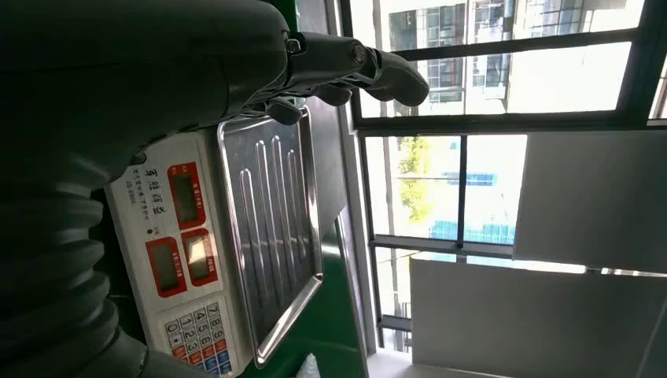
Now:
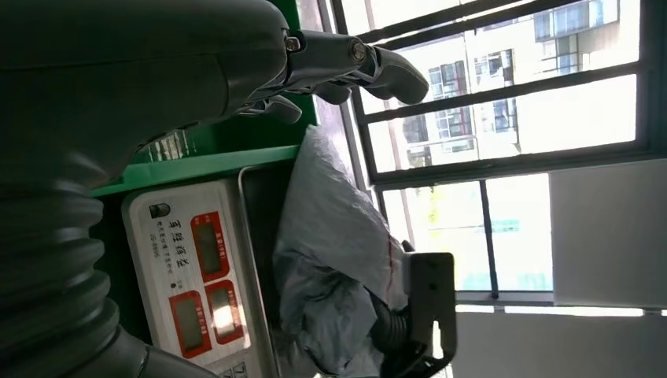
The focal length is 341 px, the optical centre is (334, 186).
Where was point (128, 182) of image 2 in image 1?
hidden
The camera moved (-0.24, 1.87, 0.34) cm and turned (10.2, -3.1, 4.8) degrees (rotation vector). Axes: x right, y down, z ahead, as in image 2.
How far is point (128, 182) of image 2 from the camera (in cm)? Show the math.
Match in image 1: hidden, so can't triangulate
Estimated depth ~ 17.8 cm
